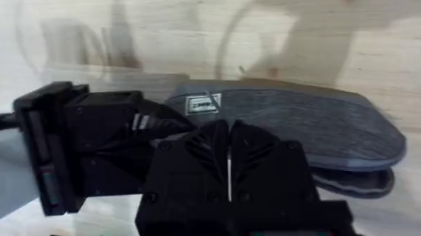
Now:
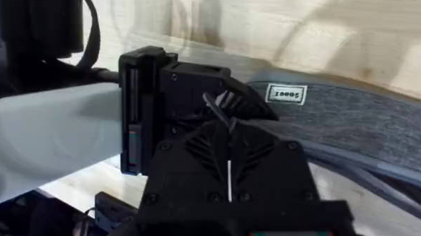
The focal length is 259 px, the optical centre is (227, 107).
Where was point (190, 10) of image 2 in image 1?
[102, 36]
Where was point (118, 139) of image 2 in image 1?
[30, 184]
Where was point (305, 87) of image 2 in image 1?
[219, 94]
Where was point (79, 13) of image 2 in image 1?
out of view
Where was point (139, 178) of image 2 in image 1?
[89, 212]
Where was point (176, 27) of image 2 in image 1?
[92, 56]
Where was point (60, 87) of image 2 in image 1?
out of view
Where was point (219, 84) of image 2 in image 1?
[126, 110]
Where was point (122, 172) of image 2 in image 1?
[47, 215]
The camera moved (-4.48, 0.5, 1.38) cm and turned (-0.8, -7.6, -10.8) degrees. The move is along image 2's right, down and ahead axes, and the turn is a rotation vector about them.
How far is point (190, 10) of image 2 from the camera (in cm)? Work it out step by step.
Same point in image 1: (102, 36)
Lens distortion: small
Corrected for the turn = (102, 36) rotated by (0.8, 7.6, 10.8) degrees = (156, 18)
Parallax in x = 156 - 190 = -34 px
Pixels from centre = 156 - 227 = -71 px
Depth = (focal length * move right - pixels from centre * move ahead) / parallax = (259 * (-4.48) - (-71) * 1.38) / (-34) = (-1160.32 - (-97.98)) / (-34) = -1062.34 / (-34) = 31.2 cm
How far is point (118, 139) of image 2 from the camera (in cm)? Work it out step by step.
Same point in image 1: (30, 184)
Lens distortion: small
Corrected for the turn = (30, 184) rotated by (0.8, 7.6, 10.8) degrees = (71, 142)
Parallax in x = 71 - 118 = -47 px
Pixels from centre = 71 - 227 = -156 px
Depth = (focal length * move right - pixels from centre * move ahead) / parallax = (259 * (-4.48) - (-156) * 1.38) / (-47) = (-1160.32 - (-215.28)) / (-47) = -945.04 / (-47) = 20.1 cm
